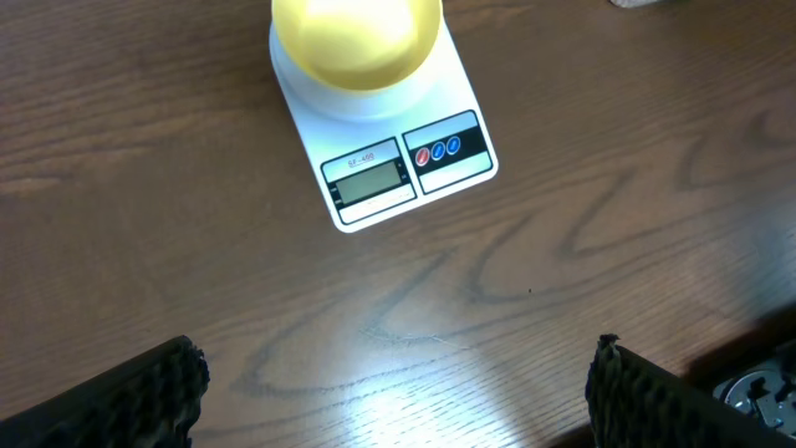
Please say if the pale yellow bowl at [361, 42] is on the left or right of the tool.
left
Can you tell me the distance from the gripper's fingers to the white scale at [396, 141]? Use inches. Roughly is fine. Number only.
10
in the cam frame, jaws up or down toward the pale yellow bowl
up
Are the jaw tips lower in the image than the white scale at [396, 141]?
yes
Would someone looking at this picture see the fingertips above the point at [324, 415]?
yes
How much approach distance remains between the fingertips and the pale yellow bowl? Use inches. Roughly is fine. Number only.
11
